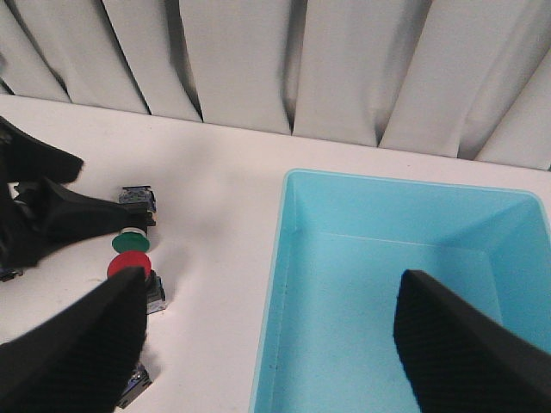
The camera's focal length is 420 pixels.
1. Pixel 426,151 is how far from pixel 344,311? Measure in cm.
The 3D distance between pixel 344,311 and pixel 426,151 comes to 25.3 centimetres.
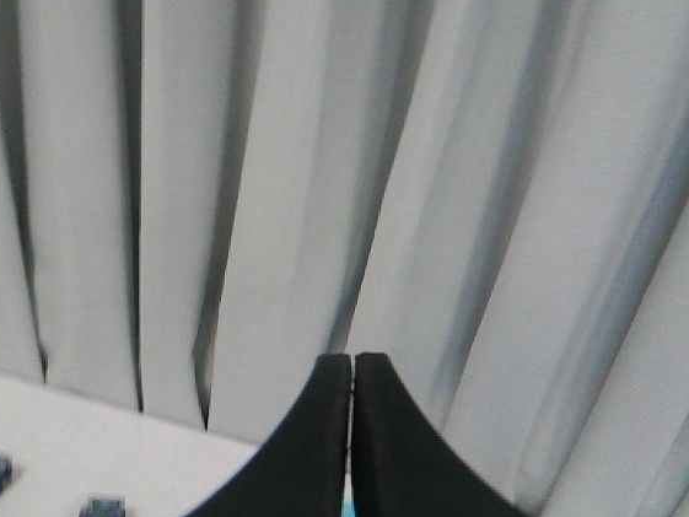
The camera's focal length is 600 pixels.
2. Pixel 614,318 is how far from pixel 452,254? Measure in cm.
The 3D distance between pixel 452,254 and pixel 614,318 comes to 15.9 centimetres.
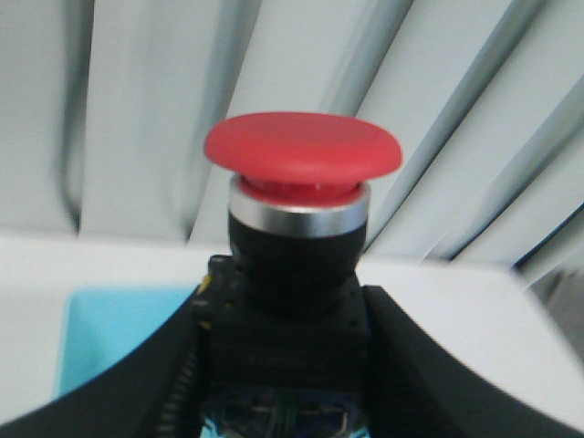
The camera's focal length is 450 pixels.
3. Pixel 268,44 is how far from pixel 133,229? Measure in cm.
The 3D distance between pixel 133,229 and pixel 268,44 comes to 26.5 centimetres.
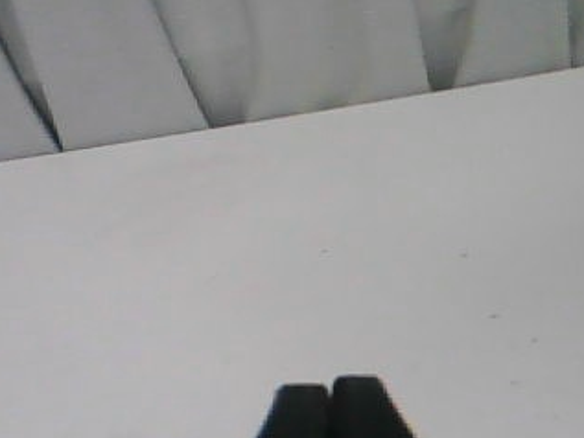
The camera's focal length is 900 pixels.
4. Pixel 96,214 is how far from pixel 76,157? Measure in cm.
The 3D distance between pixel 76,157 and pixel 96,214 comes to 9.8 centimetres.
